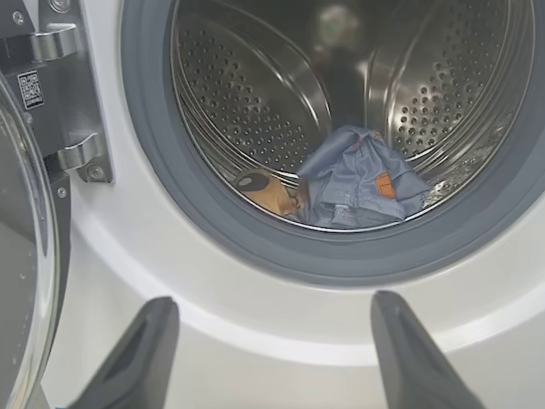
Depth to the light-blue clothes at pixel x=358, y=188, please. (in millimetres) Tell me briefly.
=> Around 483 mm.
So how far away from us is the spot at pixel x=522, y=342 in this picture? (in millimetres) Tell me briefly.
=> Estimated at 399 mm.
Please report the distance between the lens and the spot at pixel x=353, y=247. (in millimetres) Tell me briefly.
=> Around 417 mm.
What is the depth value of the spot at pixel x=255, y=373? (in millimetres) Tell me briefly.
=> 438 mm, roughly.
I want to know how far the spot at pixel x=193, y=329 is from the camera. (in millimetres) Tell me briefly.
=> 419 mm.
Between the light-blue clothes at pixel x=358, y=188 and the spot at pixel x=282, y=392, how far is it? (in millimetres) Tell me briefly.
=> approx 209 mm
From where the camera is, is the spot at pixel x=282, y=392 the more distant one compared to the spot at pixel x=84, y=223?
=> yes
Guess how far the spot at pixel x=301, y=405 is from the lens. (in millimetres) Tell me briefly.
=> About 453 mm.
